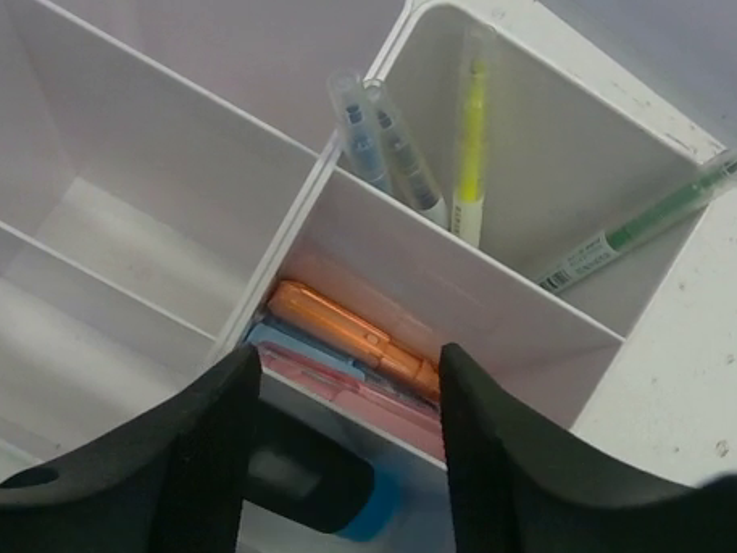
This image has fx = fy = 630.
Question: Give the depth of the spot at pixel x=184, y=23 relative to the camera. Measure in inches.
Answer: 8.4 in

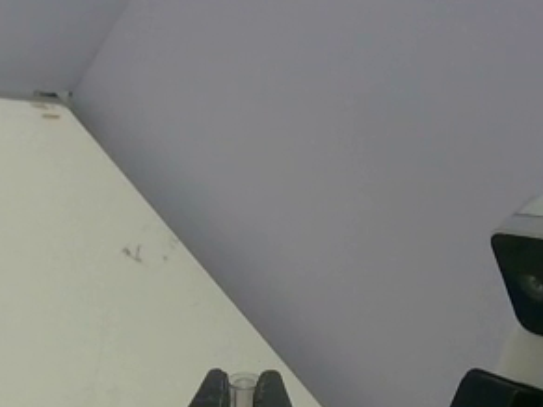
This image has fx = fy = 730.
Question: Give the depth of the spot at pixel x=67, y=235 relative to the camera. Measure in inches.
Answer: 29.4 in

